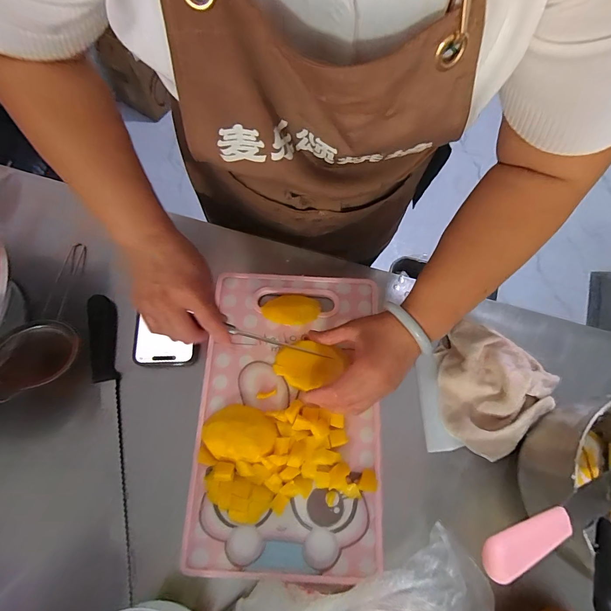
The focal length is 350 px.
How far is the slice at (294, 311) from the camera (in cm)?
47.7
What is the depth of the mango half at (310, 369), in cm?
44.4
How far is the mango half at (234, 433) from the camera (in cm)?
42.2
